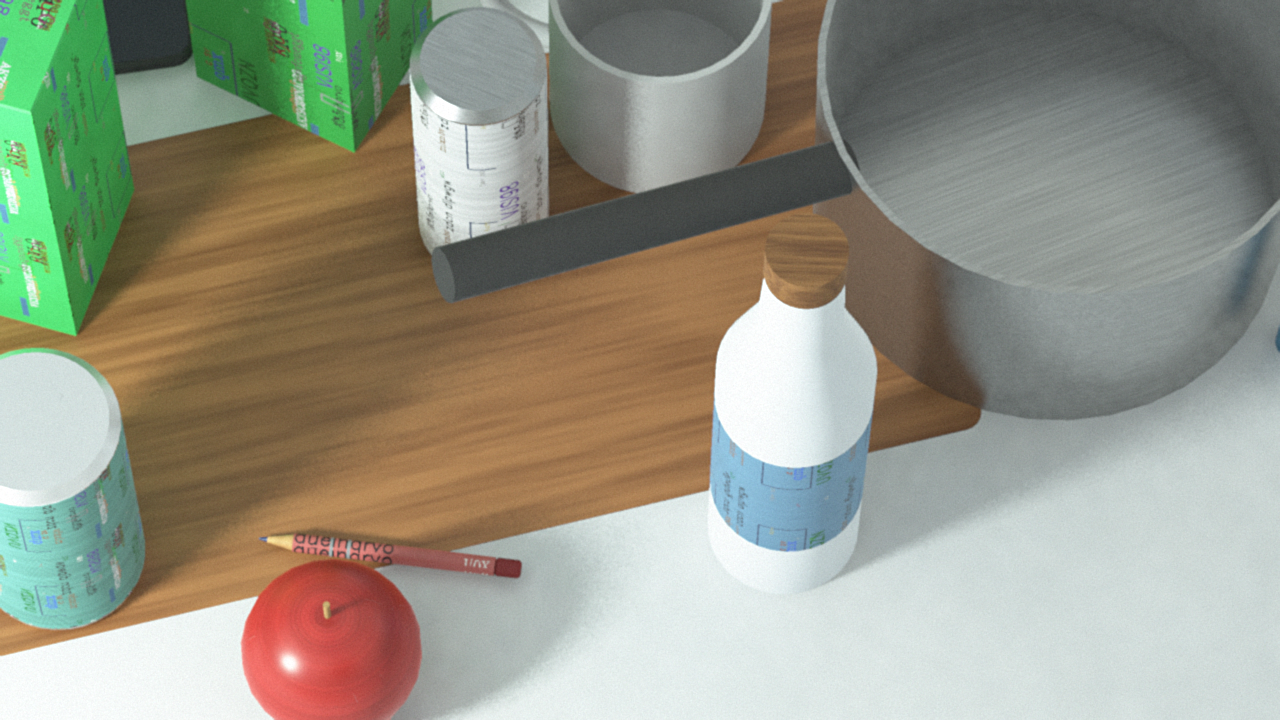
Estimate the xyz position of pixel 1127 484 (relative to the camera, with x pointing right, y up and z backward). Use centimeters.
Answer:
(19.5, -5.0, -193.2)

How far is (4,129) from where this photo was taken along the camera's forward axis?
1.81 m

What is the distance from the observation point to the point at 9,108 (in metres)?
1.80

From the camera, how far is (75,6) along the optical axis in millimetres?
1817

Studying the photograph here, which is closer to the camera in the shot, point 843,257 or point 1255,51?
point 843,257

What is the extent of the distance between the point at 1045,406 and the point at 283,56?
0.34m

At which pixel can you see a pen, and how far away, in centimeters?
[398,555], 190.6 centimeters

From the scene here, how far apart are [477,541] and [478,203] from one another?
0.13 metres

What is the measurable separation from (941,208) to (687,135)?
11.4 cm

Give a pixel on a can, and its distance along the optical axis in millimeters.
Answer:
(64, 493), 1792 millimeters

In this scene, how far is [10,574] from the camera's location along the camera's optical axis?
6.081 feet

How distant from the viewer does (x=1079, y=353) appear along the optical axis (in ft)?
6.19

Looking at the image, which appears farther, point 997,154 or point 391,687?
point 997,154

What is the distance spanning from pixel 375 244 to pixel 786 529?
0.23 m

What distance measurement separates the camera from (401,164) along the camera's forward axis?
6.544ft

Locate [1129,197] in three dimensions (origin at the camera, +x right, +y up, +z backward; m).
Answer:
(0.202, 0.067, -1.987)

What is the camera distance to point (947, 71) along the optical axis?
79.26 inches

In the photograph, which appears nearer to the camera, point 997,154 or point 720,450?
point 720,450

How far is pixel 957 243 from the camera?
6.483ft
